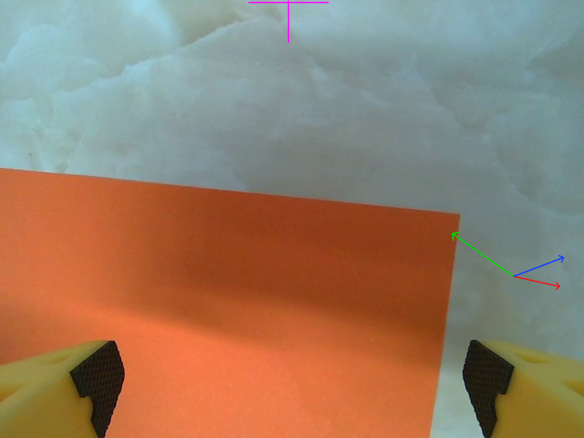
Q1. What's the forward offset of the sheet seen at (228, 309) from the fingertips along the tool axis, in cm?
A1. 2.3 cm

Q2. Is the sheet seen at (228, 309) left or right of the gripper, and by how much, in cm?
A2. left: 2.1 cm

